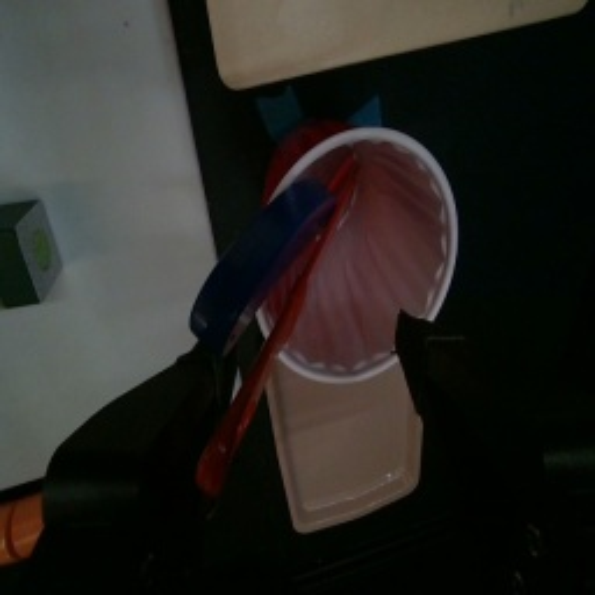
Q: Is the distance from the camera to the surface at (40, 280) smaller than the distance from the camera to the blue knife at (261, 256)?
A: no
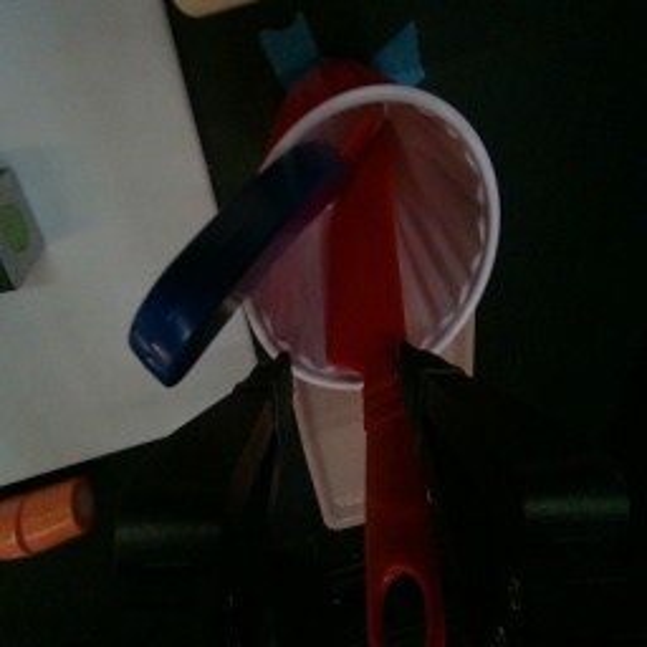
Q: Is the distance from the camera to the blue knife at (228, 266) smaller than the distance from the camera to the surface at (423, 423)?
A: yes
